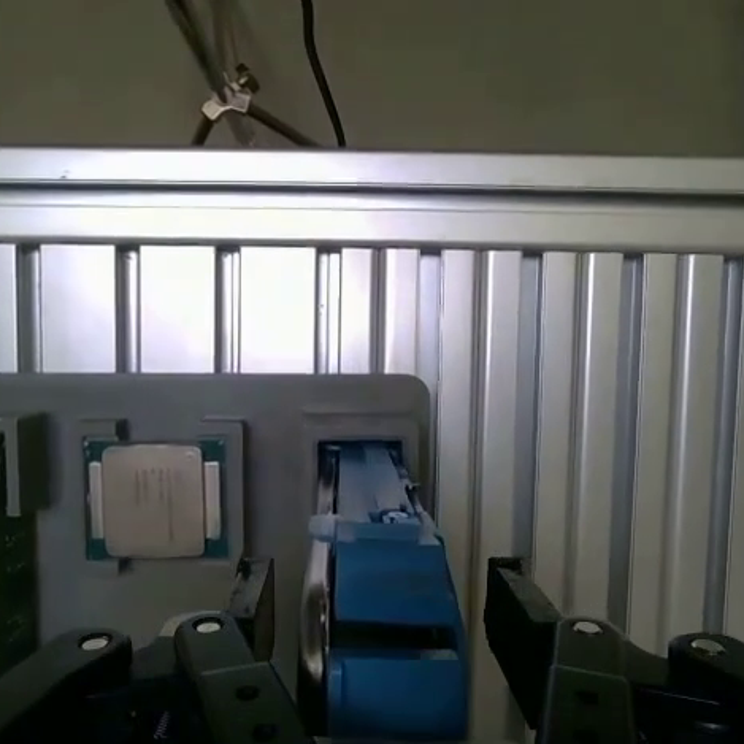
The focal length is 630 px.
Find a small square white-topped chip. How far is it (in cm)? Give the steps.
Location: (153, 483)
Edge pixels: (153, 444), (153, 557)
Apparent span = 557 - 444 = 113 px
Physical span: about 4.2 cm
Distance from the camera = focal length * physical span / apparent span = 630 * 4.2 / 113 = 23.4 cm
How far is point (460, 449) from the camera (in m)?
0.25
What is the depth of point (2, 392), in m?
0.24
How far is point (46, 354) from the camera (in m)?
0.25
